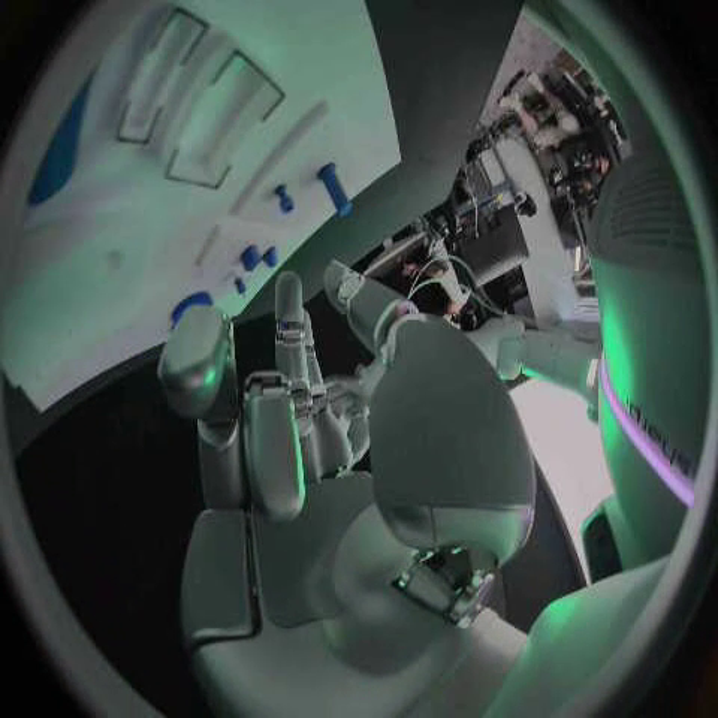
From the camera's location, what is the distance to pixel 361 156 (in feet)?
0.596

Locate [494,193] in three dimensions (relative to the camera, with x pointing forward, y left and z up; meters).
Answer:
(0.957, -0.929, 0.863)

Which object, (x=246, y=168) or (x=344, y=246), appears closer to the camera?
(x=246, y=168)

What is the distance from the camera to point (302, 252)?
34.5 cm

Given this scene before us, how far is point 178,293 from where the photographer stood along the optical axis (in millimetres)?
181

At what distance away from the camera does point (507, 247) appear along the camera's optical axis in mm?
1101

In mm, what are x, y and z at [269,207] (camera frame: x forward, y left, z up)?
(173, 84, 123)

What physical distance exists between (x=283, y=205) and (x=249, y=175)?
0.129 ft

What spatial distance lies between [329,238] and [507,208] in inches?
57.37

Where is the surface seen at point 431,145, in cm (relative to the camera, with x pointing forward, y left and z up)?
(22.1, -11.7, 25.2)

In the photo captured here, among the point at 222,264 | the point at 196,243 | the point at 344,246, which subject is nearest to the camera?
the point at 196,243

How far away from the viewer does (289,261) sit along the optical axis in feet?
1.121

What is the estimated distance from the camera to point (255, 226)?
18.5cm

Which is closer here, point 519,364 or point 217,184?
point 217,184

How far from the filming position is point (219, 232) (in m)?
0.156

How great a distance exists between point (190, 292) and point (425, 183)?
0.447 metres

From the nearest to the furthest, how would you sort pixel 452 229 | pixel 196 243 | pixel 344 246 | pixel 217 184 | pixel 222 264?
1. pixel 217 184
2. pixel 196 243
3. pixel 222 264
4. pixel 344 246
5. pixel 452 229

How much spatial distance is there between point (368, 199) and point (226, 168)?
0.265 meters

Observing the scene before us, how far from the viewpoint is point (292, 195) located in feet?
0.579

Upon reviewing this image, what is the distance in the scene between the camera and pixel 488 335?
0.396 metres

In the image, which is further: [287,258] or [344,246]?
[344,246]

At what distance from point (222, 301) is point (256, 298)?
0.123m

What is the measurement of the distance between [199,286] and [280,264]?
145 mm
